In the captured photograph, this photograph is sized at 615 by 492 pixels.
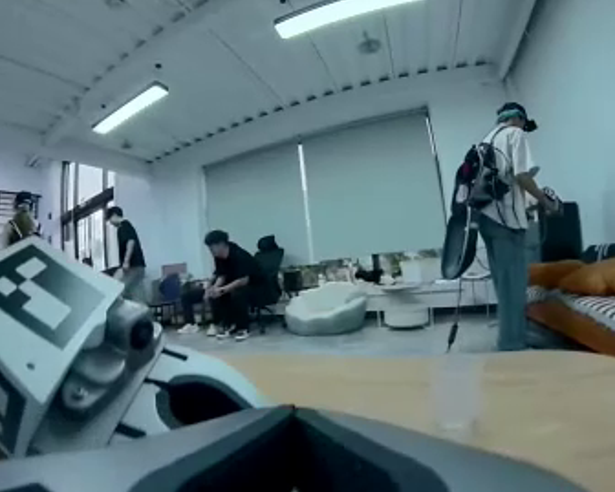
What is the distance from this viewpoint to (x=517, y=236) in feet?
4.376

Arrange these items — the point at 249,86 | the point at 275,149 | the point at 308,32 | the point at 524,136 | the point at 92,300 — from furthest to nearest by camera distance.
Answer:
the point at 275,149 > the point at 249,86 > the point at 308,32 > the point at 524,136 > the point at 92,300

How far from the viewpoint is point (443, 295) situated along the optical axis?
9.339ft

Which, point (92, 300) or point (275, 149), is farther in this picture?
point (275, 149)

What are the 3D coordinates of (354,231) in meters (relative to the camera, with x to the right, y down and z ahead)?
(0.587, -0.189, 3.464)

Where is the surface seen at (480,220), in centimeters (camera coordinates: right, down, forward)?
(99.4, -16.5, 145.1)

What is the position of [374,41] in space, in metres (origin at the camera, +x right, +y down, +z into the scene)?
(0.550, -1.711, 2.024)

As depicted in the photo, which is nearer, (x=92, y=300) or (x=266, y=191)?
(x=92, y=300)

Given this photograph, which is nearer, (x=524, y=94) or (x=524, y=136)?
(x=524, y=136)

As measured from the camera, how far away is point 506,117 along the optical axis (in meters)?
1.439

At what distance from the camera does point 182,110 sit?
3212 mm

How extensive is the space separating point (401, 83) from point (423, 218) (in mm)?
1680

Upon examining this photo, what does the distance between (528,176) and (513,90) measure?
2.230 metres

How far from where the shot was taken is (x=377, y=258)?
3357mm

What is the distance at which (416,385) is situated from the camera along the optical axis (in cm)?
39.3

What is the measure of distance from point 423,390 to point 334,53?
314.2cm

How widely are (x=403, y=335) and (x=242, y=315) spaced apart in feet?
5.406

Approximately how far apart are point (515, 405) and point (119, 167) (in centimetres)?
517.0

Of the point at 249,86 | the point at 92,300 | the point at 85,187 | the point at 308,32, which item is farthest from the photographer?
the point at 85,187

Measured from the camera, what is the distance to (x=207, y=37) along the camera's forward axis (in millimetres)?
2132

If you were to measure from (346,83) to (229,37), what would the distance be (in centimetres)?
148.7

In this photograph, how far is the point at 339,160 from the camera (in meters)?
3.550

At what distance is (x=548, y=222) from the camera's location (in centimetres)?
187.7
